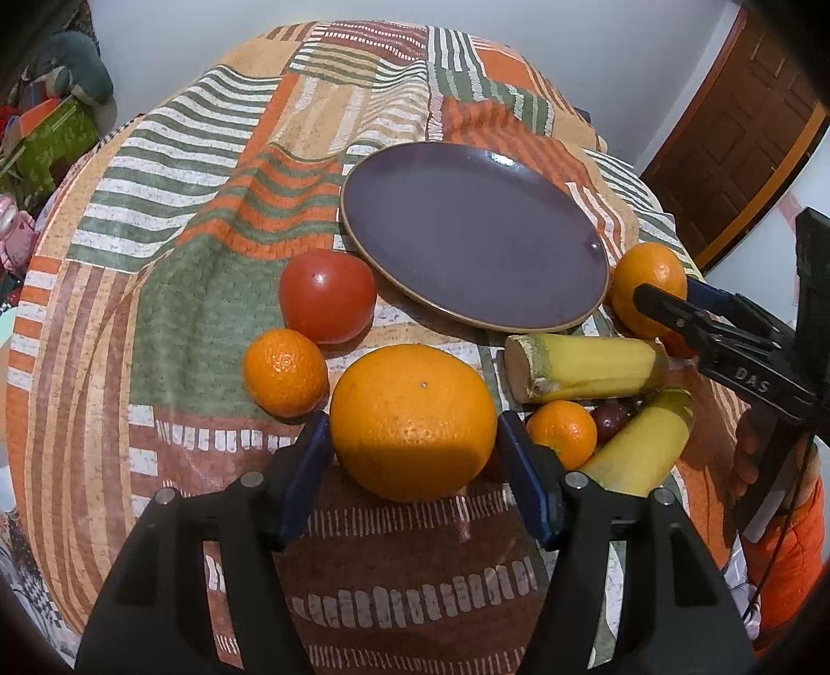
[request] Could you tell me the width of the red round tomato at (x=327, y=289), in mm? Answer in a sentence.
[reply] The breadth of the red round tomato at (x=327, y=289) is about 45 mm.
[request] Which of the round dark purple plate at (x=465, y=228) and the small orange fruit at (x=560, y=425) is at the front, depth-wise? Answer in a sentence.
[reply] Between the round dark purple plate at (x=465, y=228) and the small orange fruit at (x=560, y=425), the one that comes first in depth is the small orange fruit.
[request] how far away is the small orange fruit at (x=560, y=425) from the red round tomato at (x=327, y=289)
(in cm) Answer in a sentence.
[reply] The 3D distance between the red round tomato at (x=327, y=289) and the small orange fruit at (x=560, y=425) comes to 11.6 cm.
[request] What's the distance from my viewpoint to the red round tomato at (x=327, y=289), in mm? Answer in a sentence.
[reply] Relative to the camera, the red round tomato at (x=327, y=289) sits at a depth of 129 mm.
